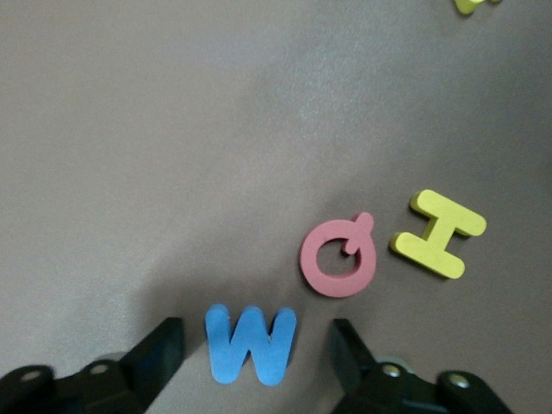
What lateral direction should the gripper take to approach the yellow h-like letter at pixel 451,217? Right.
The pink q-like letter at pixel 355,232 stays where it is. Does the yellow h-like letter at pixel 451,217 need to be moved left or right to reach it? Left.
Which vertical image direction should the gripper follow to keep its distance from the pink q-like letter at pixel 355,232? Down.
